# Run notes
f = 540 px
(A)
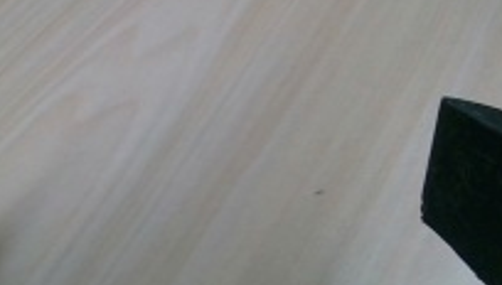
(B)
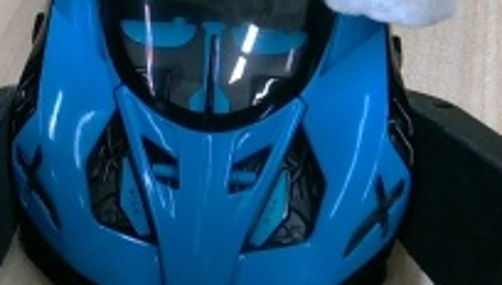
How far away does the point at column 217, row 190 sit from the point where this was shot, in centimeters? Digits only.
7.6
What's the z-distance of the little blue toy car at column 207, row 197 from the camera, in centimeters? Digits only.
7.6
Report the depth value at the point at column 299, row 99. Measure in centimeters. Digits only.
8.0
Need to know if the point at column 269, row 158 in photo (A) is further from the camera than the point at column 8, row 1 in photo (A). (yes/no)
no
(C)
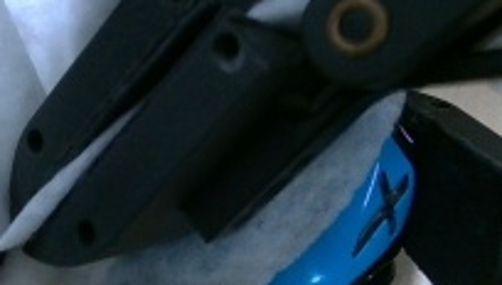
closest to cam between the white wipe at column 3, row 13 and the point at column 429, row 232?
white wipe at column 3, row 13
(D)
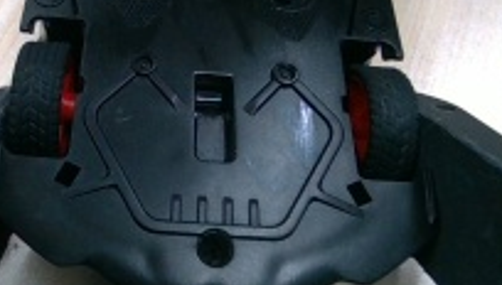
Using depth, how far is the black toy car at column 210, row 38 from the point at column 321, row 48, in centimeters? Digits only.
1.7
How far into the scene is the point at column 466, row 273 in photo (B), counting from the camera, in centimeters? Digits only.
8.0
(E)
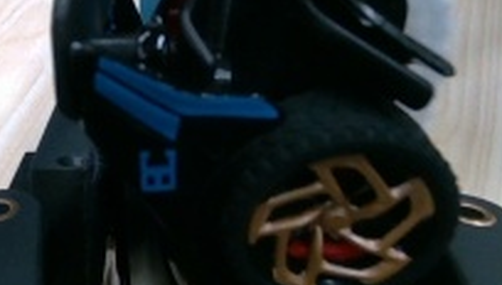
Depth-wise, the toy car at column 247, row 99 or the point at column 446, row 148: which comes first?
toy car at column 247, row 99
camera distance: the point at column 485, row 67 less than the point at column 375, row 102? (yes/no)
no
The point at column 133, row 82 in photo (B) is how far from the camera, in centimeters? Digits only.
7.9
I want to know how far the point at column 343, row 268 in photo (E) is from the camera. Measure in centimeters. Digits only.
6.9
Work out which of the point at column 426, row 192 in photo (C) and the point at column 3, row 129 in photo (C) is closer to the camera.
point at column 3, row 129 in photo (C)
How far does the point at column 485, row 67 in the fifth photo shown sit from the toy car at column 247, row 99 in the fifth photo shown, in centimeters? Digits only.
21.3
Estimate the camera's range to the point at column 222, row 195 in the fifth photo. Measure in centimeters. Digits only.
6.3
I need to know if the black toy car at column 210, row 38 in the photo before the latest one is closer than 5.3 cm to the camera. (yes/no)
no
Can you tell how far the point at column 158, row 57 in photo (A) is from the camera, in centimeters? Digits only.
20.5
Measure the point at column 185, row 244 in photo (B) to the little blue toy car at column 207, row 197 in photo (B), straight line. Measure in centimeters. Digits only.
0.7
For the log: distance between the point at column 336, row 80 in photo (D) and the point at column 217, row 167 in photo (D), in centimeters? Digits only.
2.3
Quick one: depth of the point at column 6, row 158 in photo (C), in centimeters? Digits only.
6.9
